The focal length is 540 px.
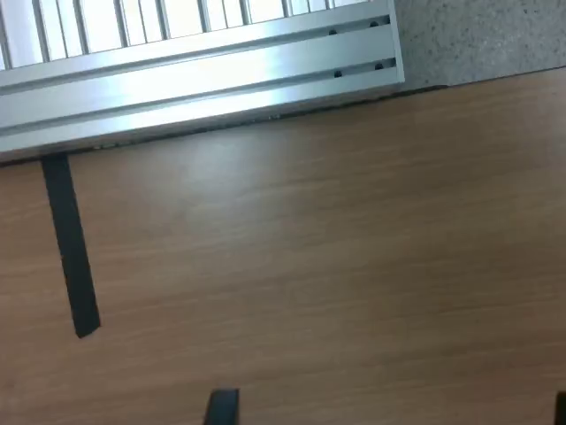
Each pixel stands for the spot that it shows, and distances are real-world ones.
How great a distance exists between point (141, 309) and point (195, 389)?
83mm

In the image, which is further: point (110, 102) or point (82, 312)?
point (82, 312)

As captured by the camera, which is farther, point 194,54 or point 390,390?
point 390,390

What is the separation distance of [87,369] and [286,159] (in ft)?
0.83

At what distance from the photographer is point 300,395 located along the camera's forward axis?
18.45 inches

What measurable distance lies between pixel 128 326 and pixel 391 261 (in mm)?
234

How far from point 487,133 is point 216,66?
226 millimetres

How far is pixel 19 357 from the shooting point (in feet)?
1.58

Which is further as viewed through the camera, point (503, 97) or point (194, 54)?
point (503, 97)

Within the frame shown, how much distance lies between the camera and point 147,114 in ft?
1.30

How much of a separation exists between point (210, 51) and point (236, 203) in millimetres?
129

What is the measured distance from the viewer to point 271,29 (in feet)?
1.26

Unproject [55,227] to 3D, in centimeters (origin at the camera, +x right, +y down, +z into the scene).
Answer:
(-19.7, 1.1, 47.2)

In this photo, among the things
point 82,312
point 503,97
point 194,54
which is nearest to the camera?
point 194,54

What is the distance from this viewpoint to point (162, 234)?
1.531 ft

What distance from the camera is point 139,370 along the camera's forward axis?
0.47 meters

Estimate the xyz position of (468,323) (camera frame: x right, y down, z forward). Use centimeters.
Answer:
(15.6, 9.2, 45.7)

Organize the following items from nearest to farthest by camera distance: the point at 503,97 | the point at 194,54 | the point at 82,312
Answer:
the point at 194,54 < the point at 503,97 < the point at 82,312

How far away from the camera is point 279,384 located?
469 mm

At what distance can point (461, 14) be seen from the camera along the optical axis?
1.16 metres

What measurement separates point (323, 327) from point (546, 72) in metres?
0.28

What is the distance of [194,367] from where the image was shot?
472 millimetres

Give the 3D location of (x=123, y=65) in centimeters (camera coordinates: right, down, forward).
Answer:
(-11.5, -10.8, 39.6)
